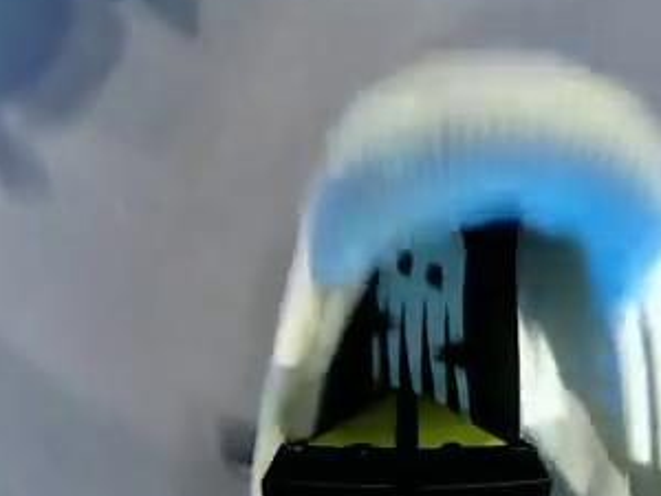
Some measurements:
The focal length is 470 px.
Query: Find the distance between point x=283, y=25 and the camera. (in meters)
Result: 0.172
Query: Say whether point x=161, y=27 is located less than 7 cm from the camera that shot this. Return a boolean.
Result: false
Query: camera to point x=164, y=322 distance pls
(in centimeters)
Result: 16.5
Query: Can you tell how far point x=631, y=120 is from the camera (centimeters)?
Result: 15.5
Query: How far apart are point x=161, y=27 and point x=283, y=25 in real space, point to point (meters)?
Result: 0.056
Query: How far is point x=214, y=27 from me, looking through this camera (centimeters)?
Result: 17.5
